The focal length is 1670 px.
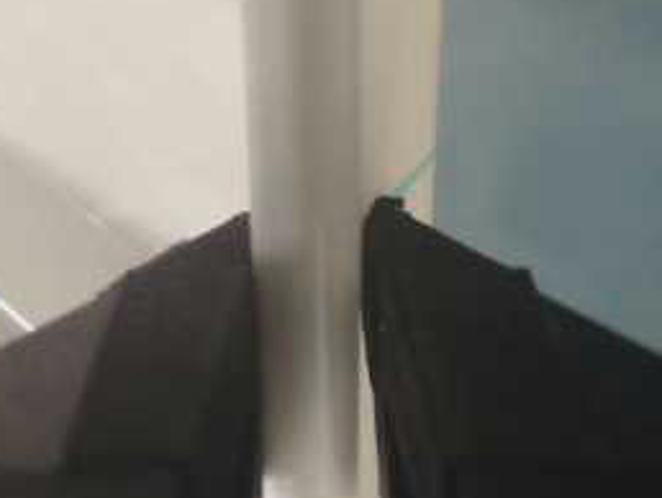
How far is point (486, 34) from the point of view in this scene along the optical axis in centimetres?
48.0

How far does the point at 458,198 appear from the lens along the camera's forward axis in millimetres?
523

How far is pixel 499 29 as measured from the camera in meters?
0.477

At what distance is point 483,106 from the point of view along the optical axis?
0.497 meters

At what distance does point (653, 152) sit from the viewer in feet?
1.468

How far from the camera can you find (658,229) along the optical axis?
458mm

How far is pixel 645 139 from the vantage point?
447 mm
